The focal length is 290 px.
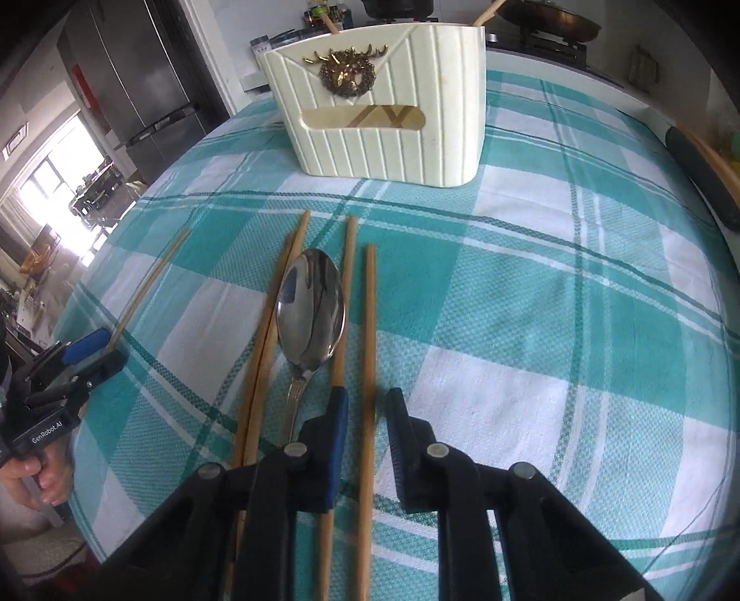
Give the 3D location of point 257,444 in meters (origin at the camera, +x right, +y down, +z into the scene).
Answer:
(-0.054, 0.062, 0.125)

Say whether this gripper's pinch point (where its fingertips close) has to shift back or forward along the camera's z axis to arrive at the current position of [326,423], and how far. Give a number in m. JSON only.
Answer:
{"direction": "back", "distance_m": 0.035}

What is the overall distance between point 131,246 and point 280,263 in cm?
26.3

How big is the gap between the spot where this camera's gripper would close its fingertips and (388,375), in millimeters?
15

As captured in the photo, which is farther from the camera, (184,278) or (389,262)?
(184,278)

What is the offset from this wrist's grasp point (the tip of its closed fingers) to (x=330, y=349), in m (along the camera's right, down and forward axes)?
(-0.018, -0.022, 0.010)

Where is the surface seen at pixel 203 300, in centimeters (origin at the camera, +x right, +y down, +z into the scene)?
(-11.7, -1.4, 18.2)

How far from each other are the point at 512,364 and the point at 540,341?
2.1cm

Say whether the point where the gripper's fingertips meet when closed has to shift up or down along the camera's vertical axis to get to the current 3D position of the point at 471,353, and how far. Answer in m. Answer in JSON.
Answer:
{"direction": "up", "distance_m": 0.020}

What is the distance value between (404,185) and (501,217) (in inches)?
3.10

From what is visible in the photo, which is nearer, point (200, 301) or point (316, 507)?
point (316, 507)

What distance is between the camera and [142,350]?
0.17 metres

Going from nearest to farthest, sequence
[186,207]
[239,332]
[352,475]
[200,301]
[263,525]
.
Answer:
[263,525] < [352,475] < [239,332] < [200,301] < [186,207]

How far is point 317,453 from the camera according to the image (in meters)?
0.08

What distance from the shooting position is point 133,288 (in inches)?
8.45

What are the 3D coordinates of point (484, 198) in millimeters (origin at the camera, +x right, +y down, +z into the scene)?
(87, -88, 181)

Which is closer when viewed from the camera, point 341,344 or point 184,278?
point 341,344

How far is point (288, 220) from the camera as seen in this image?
0.666 ft

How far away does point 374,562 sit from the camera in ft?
0.30

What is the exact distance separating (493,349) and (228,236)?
21.4 cm

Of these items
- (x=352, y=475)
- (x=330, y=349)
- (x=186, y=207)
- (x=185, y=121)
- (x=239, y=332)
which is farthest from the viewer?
(x=185, y=121)

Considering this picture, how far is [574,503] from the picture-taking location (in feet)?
0.27

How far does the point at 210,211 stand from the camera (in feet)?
0.80

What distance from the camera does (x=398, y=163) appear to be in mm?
187

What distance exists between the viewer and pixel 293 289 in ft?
0.47

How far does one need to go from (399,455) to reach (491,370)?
0.07m

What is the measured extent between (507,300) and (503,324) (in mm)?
15
